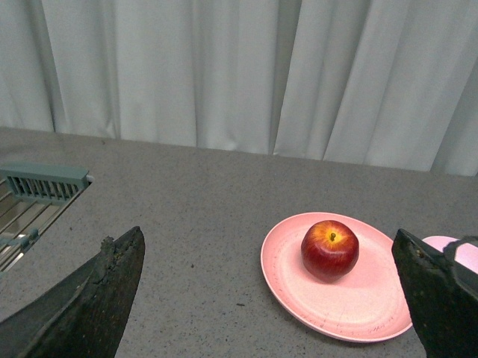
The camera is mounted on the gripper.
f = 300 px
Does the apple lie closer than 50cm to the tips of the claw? yep
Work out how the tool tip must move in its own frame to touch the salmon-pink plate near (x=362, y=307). right: 15.7cm, down: 27.8cm, forward: 18.3cm
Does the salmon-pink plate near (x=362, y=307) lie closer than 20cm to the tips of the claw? nope
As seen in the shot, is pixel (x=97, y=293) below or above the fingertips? below
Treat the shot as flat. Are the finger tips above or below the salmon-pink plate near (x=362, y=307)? above
